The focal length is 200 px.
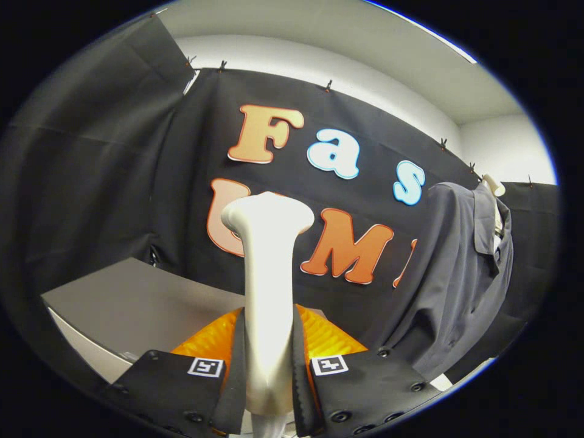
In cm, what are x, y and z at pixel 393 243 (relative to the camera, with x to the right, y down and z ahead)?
(49.1, 12.8, 86.1)

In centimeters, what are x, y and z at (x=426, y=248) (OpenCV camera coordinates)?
(23.3, 5.4, 28.2)

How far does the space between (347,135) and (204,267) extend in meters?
0.98

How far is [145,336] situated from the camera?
185mm

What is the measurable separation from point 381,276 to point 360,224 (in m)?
0.32

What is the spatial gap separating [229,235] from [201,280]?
0.32 m

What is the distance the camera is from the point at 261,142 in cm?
79.3

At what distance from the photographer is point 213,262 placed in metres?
0.84

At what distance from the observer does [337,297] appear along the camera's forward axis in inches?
33.91

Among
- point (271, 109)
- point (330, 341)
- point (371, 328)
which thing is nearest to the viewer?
point (330, 341)

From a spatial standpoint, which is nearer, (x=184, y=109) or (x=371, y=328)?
(x=371, y=328)

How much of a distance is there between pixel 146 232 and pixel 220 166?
1.547 feet

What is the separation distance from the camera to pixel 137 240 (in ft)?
2.14

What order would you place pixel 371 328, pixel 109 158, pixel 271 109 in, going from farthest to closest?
pixel 271 109
pixel 109 158
pixel 371 328

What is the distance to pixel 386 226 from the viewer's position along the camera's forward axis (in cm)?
85.2

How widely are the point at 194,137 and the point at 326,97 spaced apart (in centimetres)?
69.7

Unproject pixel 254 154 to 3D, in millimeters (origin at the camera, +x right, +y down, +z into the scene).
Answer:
(-152, -312, 792)

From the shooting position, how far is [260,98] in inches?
31.18

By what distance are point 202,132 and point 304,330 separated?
0.94 meters

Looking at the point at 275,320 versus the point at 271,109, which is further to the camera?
the point at 271,109

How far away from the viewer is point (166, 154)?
706 millimetres

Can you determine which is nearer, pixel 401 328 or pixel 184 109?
pixel 401 328

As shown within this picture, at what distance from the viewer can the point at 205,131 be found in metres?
0.76
